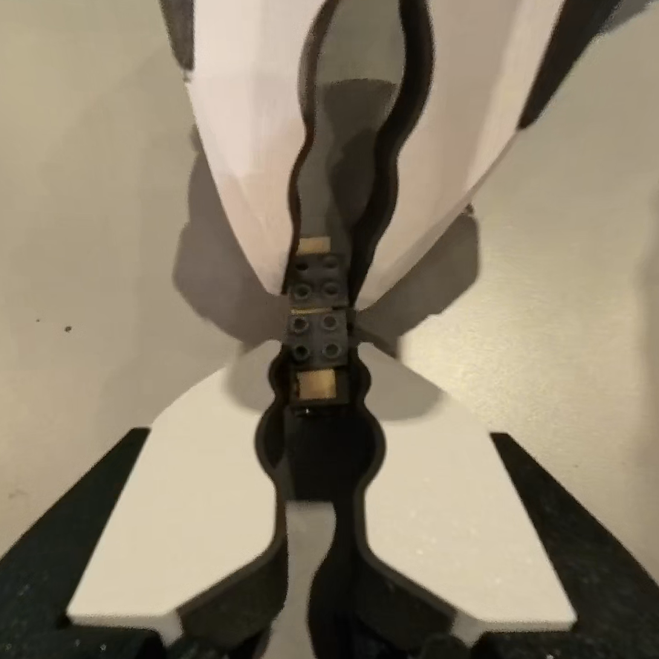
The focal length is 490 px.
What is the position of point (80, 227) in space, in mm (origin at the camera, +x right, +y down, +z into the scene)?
(-87, -34, 172)

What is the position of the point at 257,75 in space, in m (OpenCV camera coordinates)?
(-0.014, -0.049, 0.102)

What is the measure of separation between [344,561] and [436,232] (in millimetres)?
89

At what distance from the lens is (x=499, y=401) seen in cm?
14.2

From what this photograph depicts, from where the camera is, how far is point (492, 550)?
0.069m

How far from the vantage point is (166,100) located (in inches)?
7.59

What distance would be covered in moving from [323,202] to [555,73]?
0.083 metres

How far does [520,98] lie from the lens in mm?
106

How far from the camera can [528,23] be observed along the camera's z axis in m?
0.100

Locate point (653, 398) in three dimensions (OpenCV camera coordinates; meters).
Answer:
(0.093, 0.021, 0.141)

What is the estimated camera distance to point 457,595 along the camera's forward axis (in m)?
0.062

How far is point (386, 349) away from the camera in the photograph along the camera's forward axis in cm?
15.0

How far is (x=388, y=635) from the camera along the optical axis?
70 millimetres

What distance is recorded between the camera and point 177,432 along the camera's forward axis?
9.2cm
